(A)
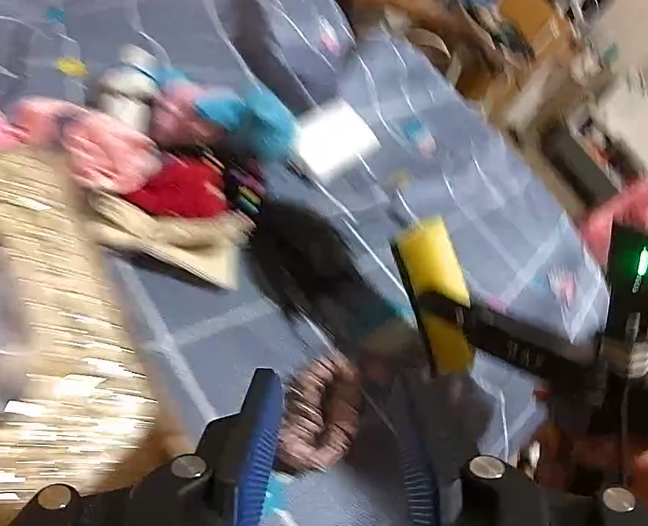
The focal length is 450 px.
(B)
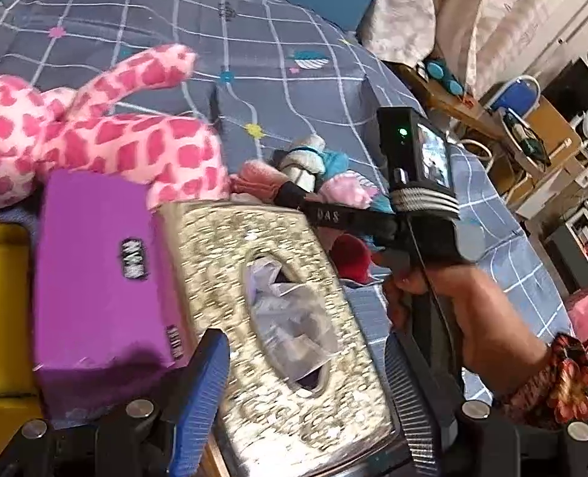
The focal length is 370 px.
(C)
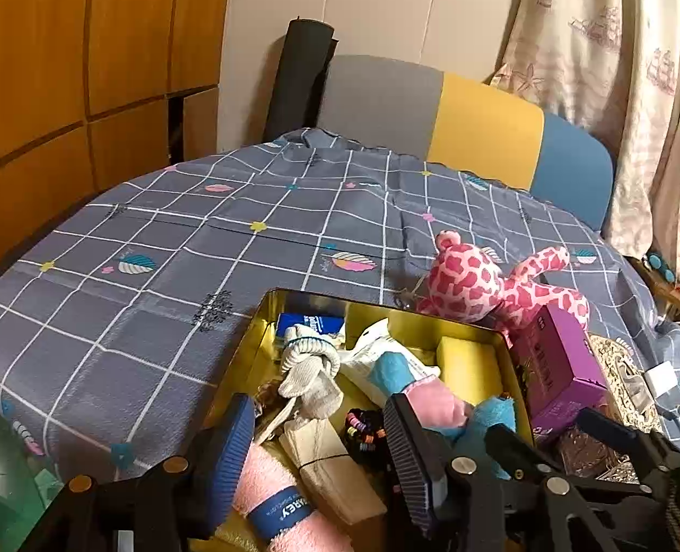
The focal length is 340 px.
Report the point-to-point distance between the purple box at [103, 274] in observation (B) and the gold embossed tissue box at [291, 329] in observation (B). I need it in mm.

97

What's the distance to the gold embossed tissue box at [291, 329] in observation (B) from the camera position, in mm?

190

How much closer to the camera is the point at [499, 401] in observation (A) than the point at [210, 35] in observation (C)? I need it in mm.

625

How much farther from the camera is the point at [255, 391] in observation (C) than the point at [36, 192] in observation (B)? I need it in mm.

56

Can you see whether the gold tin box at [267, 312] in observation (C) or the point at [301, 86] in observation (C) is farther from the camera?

point at [301, 86] in observation (C)

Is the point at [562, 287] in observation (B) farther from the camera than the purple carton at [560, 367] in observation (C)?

Yep.

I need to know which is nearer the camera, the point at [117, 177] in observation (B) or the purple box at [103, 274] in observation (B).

purple box at [103, 274] in observation (B)

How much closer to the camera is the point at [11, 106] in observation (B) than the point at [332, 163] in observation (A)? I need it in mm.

238

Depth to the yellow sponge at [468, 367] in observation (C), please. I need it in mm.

332

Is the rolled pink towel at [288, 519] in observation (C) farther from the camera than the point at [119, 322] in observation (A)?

Yep.

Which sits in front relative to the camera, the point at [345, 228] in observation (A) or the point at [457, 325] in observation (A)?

point at [457, 325] in observation (A)

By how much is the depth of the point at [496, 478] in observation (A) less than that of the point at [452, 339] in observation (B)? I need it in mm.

180

